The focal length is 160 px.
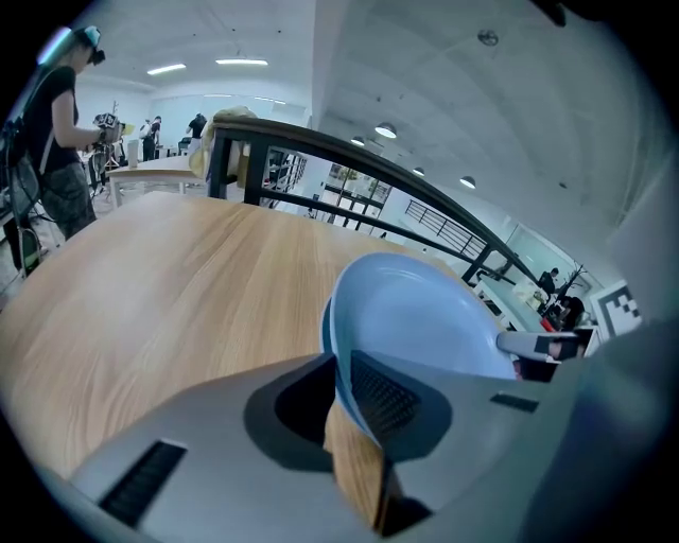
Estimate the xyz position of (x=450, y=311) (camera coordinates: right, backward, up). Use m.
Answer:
(0.156, -0.196, -0.053)

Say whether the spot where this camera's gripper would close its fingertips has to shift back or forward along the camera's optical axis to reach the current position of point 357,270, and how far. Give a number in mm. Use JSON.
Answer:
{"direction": "forward", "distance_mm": 61}

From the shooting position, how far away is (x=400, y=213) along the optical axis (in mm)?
6535

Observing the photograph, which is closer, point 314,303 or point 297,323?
point 297,323

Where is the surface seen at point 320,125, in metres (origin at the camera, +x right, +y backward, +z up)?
(-0.618, -4.204, 4.957)

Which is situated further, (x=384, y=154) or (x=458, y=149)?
(x=384, y=154)

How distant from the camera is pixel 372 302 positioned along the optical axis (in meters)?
0.172

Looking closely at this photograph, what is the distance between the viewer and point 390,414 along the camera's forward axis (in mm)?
65

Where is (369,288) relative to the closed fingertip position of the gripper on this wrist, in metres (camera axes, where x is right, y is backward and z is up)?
(0.026, -0.067, 0.036)

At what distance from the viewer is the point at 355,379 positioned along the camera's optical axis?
94 mm

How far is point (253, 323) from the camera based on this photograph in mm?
158

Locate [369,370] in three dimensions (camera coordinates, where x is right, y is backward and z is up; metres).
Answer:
(0.018, -0.084, -0.057)

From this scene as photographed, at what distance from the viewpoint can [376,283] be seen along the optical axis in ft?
0.606

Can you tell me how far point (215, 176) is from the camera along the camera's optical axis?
1.382 feet

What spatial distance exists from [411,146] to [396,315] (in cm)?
652.6

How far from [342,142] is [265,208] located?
0.319 meters

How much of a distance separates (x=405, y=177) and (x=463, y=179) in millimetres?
5020

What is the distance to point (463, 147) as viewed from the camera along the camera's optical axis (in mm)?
3105

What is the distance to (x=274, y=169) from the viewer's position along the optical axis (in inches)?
49.47

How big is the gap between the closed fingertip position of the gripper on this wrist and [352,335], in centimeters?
3.4

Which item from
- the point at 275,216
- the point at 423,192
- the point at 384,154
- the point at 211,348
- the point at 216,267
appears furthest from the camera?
the point at 384,154

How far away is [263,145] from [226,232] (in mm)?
347

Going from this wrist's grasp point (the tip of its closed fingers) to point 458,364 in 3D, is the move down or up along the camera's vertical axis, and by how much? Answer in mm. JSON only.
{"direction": "down", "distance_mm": 58}

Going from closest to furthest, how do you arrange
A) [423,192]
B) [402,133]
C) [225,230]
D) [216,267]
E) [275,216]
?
[216,267], [225,230], [275,216], [423,192], [402,133]

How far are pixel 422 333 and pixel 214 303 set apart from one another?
245 millimetres

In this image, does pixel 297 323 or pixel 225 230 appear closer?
pixel 297 323

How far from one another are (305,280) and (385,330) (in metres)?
0.142
